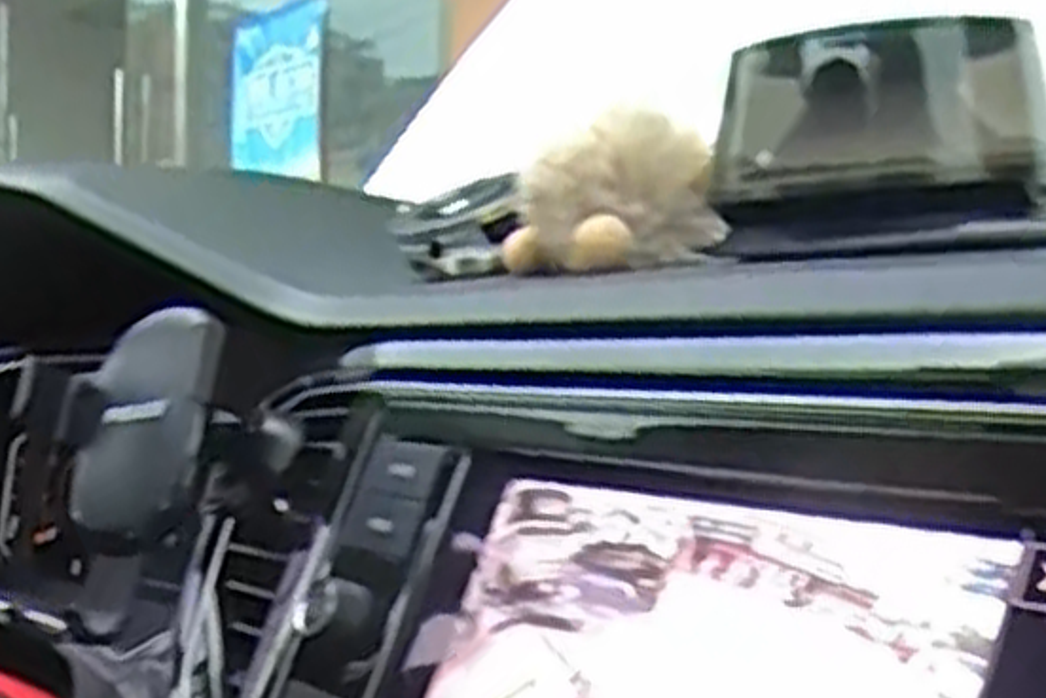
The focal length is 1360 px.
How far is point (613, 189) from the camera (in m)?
0.402
